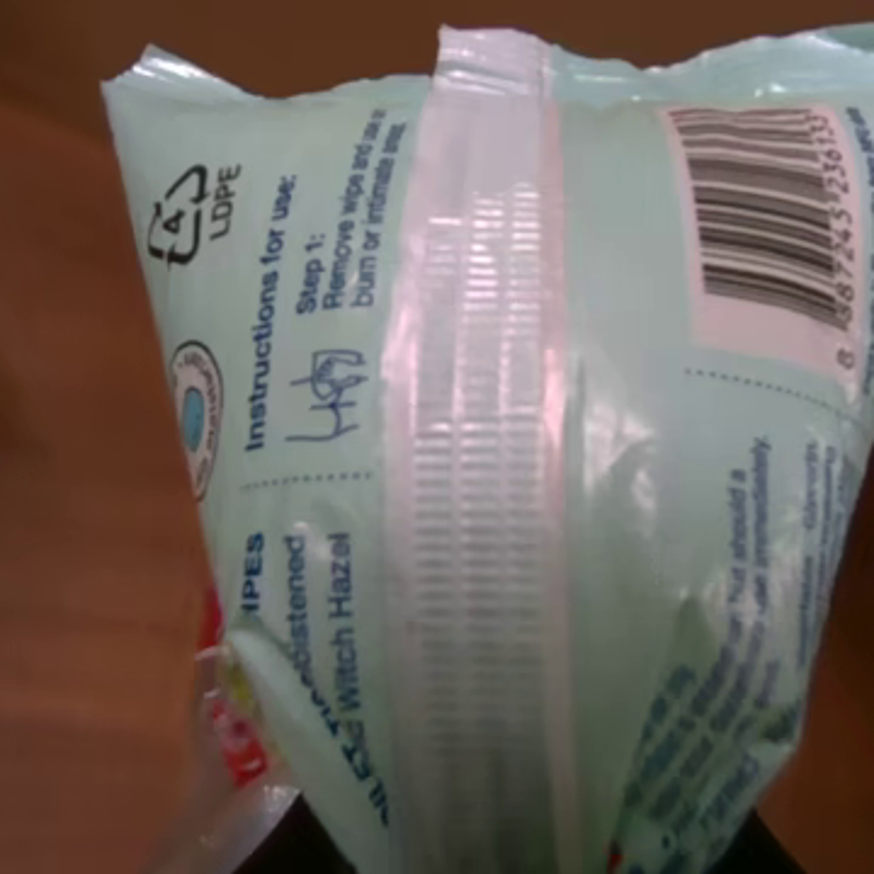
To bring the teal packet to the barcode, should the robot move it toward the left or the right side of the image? Right
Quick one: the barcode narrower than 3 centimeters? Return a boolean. True
